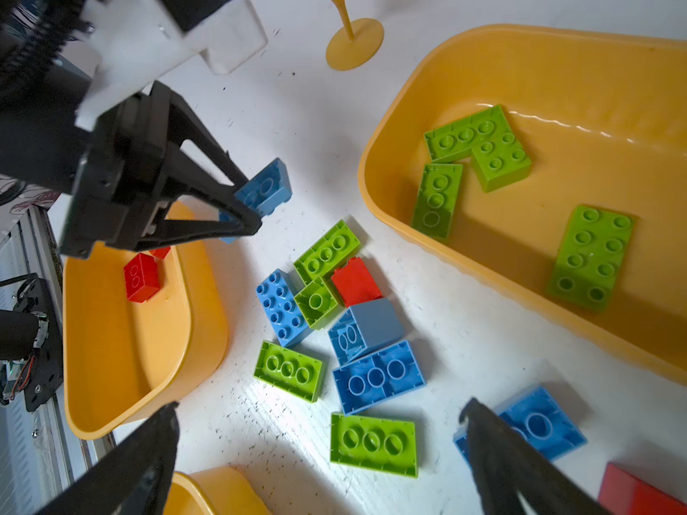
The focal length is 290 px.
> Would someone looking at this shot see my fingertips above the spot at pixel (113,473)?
Yes
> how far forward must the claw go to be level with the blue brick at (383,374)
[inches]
About 3.6in
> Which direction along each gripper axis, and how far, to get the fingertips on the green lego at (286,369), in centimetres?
Left 3.1cm, down 11.6cm, forward 12.6cm
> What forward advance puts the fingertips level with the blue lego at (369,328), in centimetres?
About 10.7cm
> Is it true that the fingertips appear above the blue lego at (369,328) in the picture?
No
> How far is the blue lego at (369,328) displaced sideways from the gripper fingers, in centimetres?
Right 3.6cm
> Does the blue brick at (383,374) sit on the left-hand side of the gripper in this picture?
No
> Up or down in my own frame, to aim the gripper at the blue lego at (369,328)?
Down
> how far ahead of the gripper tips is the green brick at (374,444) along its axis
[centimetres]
About 7.0cm
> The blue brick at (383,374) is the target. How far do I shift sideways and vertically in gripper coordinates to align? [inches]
Right 1.8in, down 3.3in
